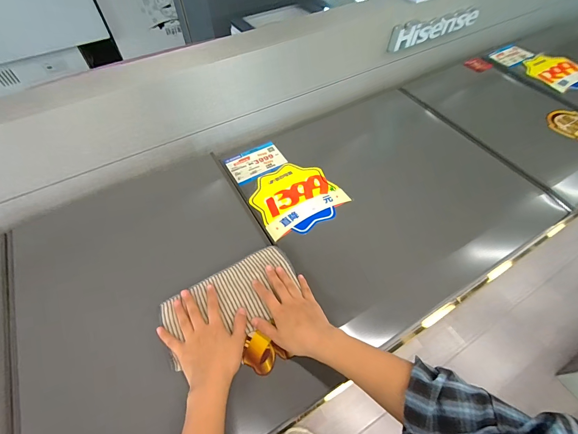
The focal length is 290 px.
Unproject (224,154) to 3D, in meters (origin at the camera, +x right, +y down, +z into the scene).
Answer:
(-0.187, -0.184, 0.854)

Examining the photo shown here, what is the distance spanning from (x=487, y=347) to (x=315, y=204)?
1204 millimetres

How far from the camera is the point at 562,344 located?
1317 mm

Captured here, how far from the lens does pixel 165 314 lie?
487 millimetres

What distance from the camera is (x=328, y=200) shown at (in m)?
0.67

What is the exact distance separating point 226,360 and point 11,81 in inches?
104.52

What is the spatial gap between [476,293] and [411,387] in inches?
52.06

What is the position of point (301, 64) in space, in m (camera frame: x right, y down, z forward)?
(0.037, -0.447, 0.858)

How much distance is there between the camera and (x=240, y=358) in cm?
43.5

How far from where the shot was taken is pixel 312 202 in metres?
0.67

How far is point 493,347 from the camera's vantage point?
1297 millimetres

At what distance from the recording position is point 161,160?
29.63 inches

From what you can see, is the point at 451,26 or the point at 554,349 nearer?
the point at 451,26

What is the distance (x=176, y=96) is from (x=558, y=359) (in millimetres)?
1831

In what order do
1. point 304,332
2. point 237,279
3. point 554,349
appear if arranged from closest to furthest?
point 304,332 → point 237,279 → point 554,349

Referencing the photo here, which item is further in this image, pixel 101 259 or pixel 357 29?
pixel 357 29

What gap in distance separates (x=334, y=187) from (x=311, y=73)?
42.3 cm

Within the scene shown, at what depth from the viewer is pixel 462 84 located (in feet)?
3.65

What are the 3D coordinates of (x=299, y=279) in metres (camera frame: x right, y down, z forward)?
(0.019, 0.112, 0.528)

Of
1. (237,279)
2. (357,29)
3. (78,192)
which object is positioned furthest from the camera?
(357,29)

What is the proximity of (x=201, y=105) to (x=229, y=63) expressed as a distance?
0.12 m

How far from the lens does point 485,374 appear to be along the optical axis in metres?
1.25

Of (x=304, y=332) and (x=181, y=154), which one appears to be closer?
(x=304, y=332)
